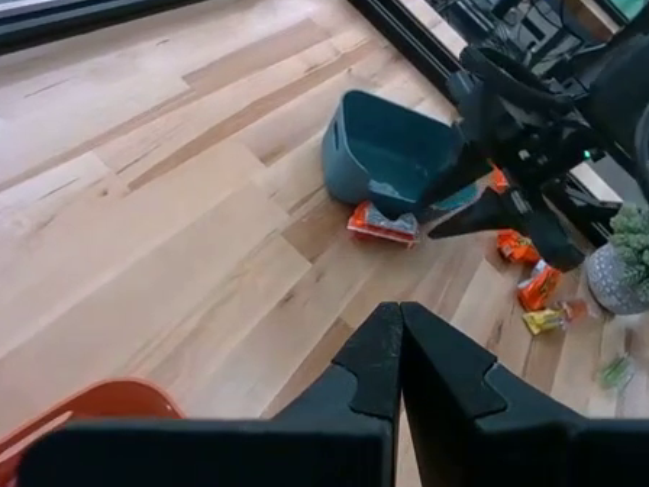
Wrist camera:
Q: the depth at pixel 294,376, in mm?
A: 347 millimeters.
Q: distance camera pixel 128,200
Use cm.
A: 35.5 centimeters.
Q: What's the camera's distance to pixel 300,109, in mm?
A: 492 millimeters.
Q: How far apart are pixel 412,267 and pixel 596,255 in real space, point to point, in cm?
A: 29.1 centimeters.
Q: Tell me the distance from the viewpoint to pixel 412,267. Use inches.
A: 18.0 inches.
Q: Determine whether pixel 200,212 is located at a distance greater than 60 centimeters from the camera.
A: No.
